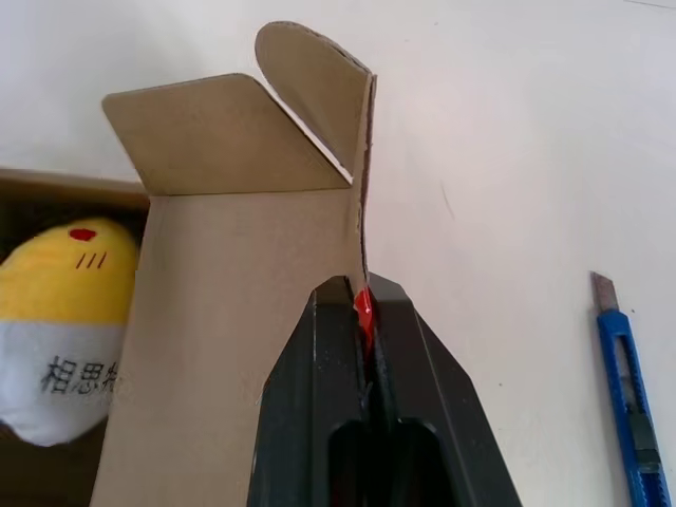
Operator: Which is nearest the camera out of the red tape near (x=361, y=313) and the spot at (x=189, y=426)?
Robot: Pretty sure it's the red tape near (x=361, y=313).
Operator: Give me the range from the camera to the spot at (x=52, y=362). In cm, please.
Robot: It's 14.4 centimeters away.
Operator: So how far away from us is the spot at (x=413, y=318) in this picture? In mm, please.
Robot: The depth is 71 millimeters.
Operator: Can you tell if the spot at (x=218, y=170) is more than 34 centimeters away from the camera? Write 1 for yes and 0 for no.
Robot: 0
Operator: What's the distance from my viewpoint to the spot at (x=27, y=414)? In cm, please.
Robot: It's roughly 14.2 centimeters from the lens.
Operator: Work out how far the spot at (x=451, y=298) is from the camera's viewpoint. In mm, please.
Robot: 208 millimeters.
